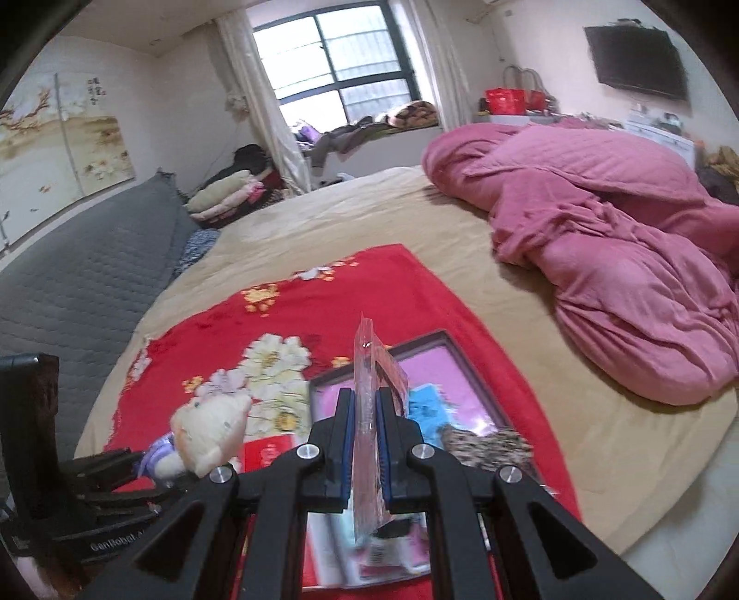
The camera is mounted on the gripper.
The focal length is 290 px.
- Pixel 355,212: how much farther than pixel 563,314?
[A] 28 inches [B] 44 inches
- A
- Length of the straight line joining pixel 400,131 and pixel 355,212?
[A] 217 inches [B] 133 inches [C] 81 inches
- C
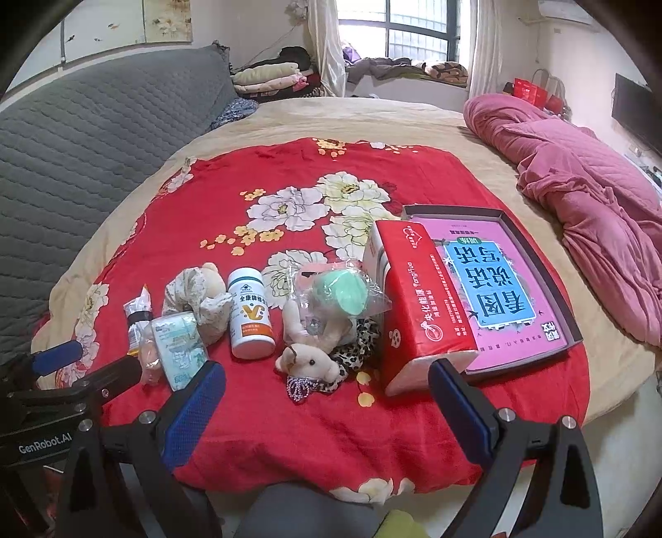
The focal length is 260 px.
- Pixel 490,157: how much farther than pixel 513,417?
[A] 8 inches [B] 14 inches [C] 5 inches [D] 26 inches
- D
- Length of the straight line joining pixel 185,410 and pixel 490,157?
[A] 81 inches [B] 22 inches [C] 42 inches
- C
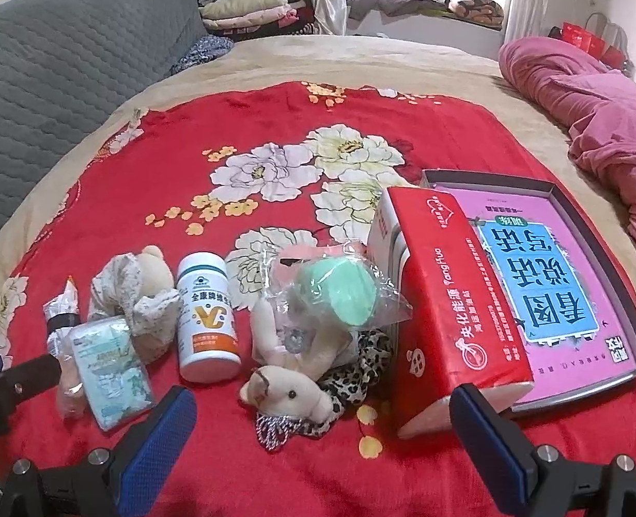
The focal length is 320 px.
- Pixel 427,52: how much farther than pixel 126,452?
[A] 45 inches [B] 12 inches [C] 6 inches [D] 23 inches
- A
- Length of the straight line joining pixel 399,133 and pixel 427,52?
[A] 97 inches [B] 43 inches [C] 64 inches
- B
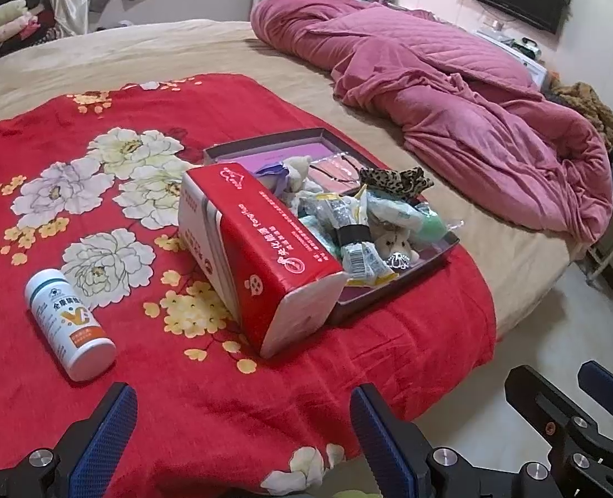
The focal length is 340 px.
- Length of the straight line joining pixel 194,396 and pixel 321,329?
[A] 10 inches [B] 6 inches
- B
